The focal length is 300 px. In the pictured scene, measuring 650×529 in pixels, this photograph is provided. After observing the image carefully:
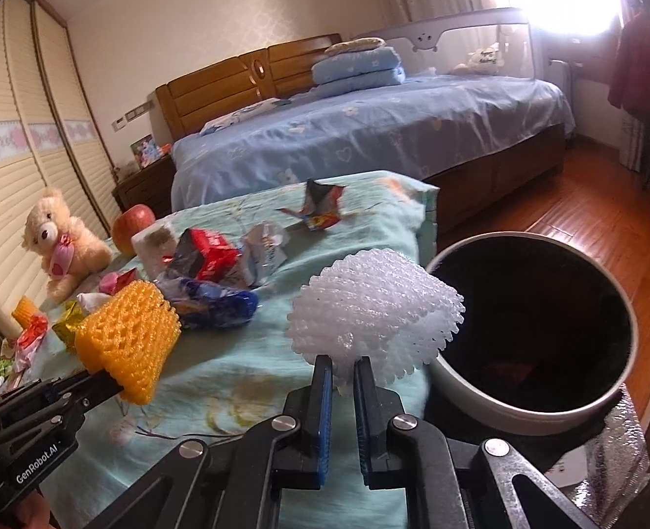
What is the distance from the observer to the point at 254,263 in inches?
10.33

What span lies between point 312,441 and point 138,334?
134 millimetres

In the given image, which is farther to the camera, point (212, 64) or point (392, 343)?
point (212, 64)

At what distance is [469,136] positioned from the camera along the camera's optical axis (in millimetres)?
805

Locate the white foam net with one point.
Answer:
(372,313)

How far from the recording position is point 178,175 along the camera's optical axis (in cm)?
70.3

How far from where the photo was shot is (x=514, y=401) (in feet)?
0.835

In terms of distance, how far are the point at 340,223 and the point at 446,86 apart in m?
0.862

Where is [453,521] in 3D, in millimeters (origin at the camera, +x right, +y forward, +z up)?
(24, 38, -49)

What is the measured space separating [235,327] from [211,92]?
2.526 m

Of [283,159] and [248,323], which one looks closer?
[248,323]

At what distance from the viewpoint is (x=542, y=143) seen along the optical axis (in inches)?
40.78

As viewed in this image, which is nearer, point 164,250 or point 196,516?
point 196,516

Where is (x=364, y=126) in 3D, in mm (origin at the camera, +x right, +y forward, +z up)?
(93, 676, 336)

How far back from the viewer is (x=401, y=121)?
0.701 metres

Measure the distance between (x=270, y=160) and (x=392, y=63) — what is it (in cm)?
134.8

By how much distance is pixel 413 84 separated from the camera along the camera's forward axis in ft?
4.547

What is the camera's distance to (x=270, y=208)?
41.6cm
